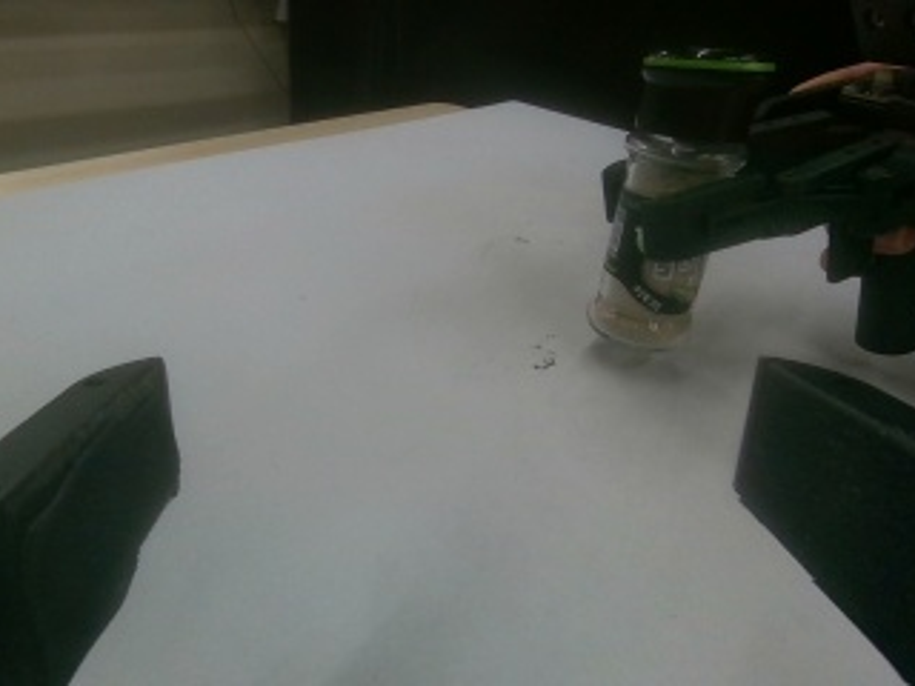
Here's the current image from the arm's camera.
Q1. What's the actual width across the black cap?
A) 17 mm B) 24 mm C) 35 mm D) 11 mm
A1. C)

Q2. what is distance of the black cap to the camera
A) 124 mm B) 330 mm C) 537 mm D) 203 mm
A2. D)

